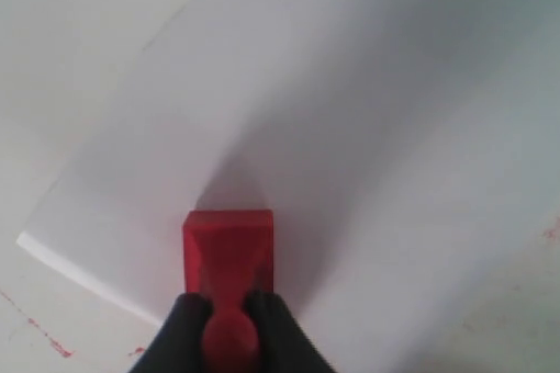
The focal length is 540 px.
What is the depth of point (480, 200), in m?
0.13
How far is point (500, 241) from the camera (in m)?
0.13
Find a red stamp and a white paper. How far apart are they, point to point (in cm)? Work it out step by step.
Red stamp: pixel (228, 251), depth ≈ 11.4 cm
White paper: pixel (311, 114), depth ≈ 12.6 cm
Gap in the image plane ≈ 3.6 cm
Depth gap = 12.6 - 11.4 = 1.2 cm
Distance = √(gap in the image plane² + depth gap²) = √(3.6² + 1.2²) = 3.8 cm
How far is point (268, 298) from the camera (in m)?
0.11
